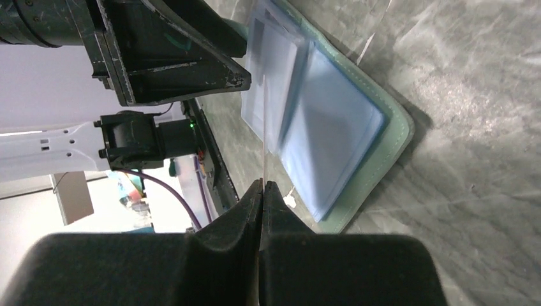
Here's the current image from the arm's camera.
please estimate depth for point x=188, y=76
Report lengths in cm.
18.9

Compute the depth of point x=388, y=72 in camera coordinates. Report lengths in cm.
12.4

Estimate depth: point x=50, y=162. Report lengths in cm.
36.4

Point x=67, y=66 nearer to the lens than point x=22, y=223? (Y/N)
Y

